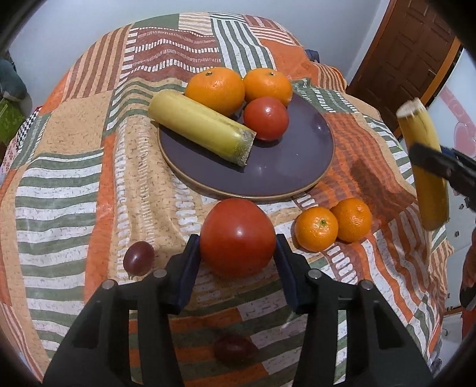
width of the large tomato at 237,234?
About 4.4 cm.

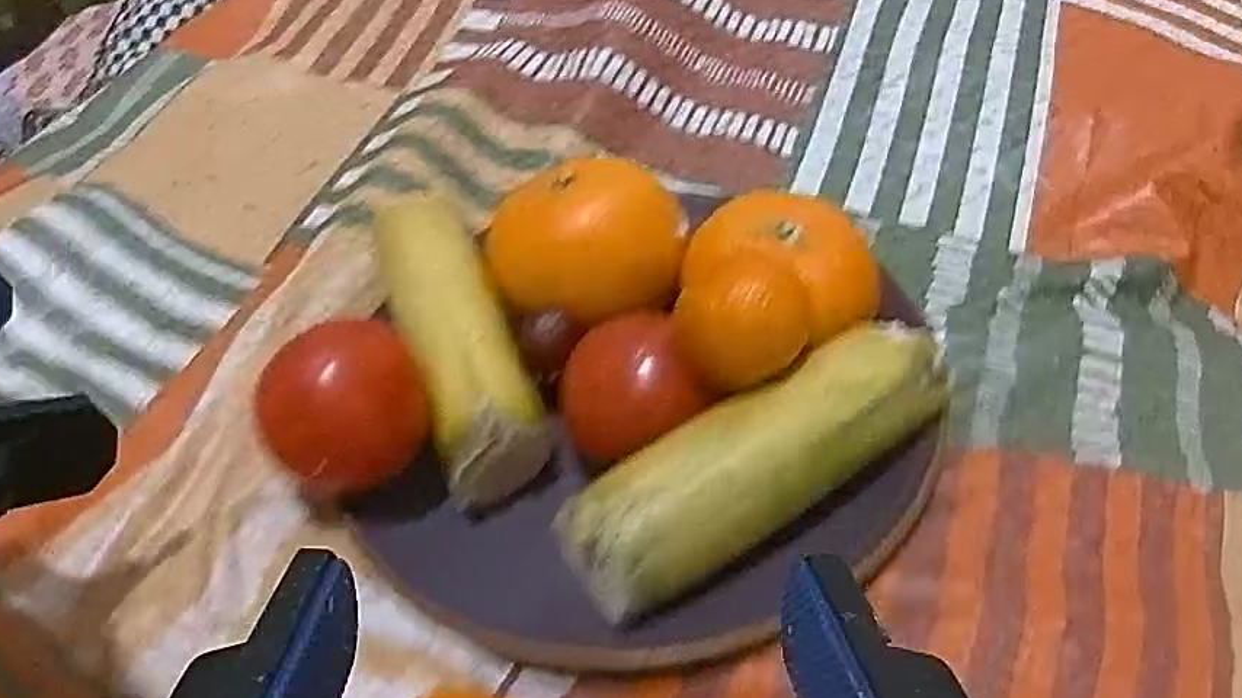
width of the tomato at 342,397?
About 4.7 cm.

